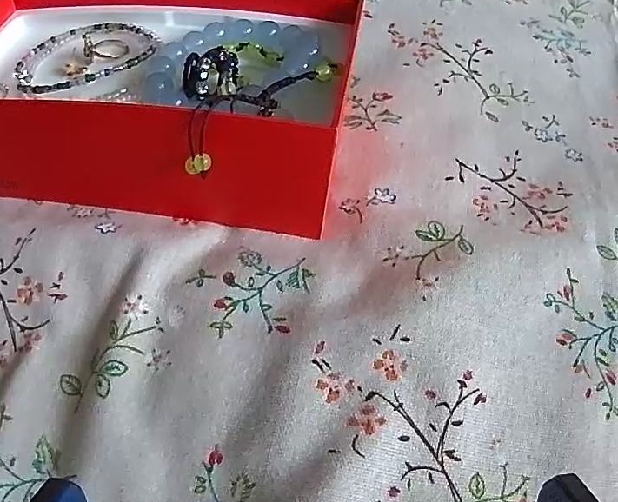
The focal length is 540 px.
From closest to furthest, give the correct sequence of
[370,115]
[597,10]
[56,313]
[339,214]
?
[56,313], [339,214], [370,115], [597,10]

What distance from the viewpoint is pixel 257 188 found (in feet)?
0.61

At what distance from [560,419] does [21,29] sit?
11.41 inches

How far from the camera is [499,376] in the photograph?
16.9cm

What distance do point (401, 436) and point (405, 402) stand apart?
0.01 metres

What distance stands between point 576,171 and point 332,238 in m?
0.12

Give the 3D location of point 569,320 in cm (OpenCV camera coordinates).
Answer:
(9.8, 2.3, 18.3)

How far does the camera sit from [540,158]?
236mm

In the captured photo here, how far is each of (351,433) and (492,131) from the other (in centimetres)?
16.3

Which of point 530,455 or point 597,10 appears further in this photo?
point 597,10

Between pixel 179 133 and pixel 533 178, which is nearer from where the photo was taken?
pixel 179 133

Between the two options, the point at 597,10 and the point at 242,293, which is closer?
the point at 242,293

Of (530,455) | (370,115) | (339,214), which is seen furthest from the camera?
(370,115)

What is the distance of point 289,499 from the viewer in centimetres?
14.5

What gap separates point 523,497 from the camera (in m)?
0.15

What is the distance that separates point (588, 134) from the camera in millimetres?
248

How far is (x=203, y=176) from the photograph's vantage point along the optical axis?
0.568 ft

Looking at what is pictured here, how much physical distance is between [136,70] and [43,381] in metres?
0.13

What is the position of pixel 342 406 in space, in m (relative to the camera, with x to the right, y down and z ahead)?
(0.010, 0.048, 0.161)

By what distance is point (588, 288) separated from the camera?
19.0 centimetres

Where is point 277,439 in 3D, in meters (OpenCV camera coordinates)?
(-0.010, 0.057, 0.156)

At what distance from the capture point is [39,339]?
0.17 meters

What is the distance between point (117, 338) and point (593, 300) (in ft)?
0.58
